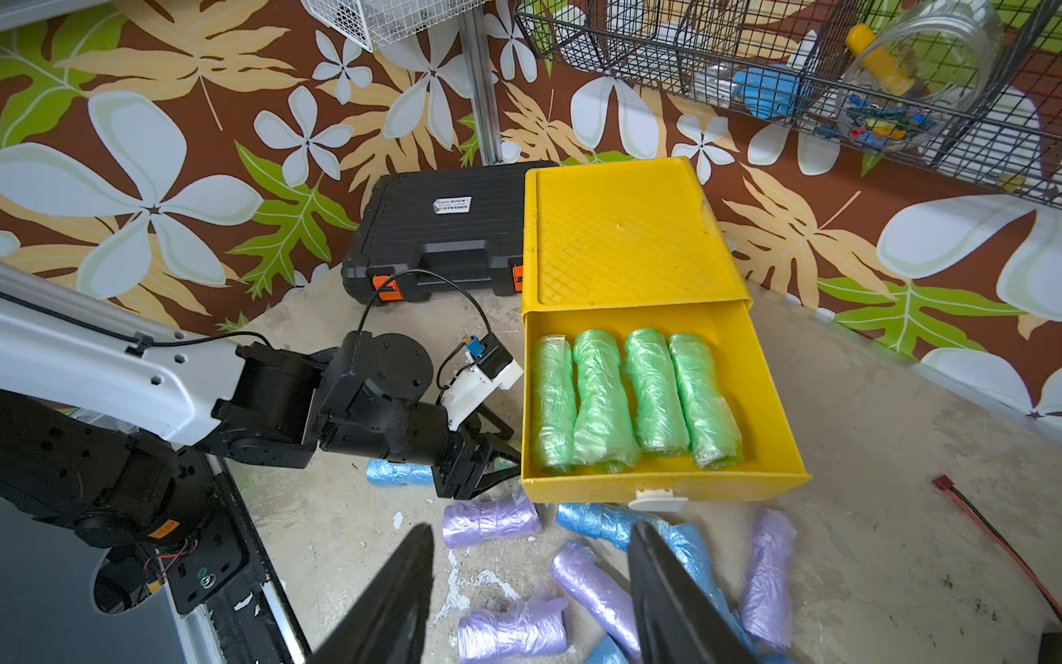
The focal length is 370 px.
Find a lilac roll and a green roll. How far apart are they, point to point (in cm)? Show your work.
Lilac roll: at (581, 577), depth ≈ 36.4 cm
Green roll: at (661, 434), depth ≈ 28.3 cm
Gap in the image plane ≈ 15.9 cm
Depth gap = 36.4 - 28.3 = 8.1 cm
Total distance = √(gap in the image plane² + depth gap²) = √(15.9² + 8.1²) = 17.8 cm
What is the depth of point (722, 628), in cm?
6.3
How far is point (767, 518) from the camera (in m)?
0.381
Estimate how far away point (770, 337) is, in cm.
54.0
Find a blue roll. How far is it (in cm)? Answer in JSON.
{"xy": [385, 473], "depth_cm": 44.4}
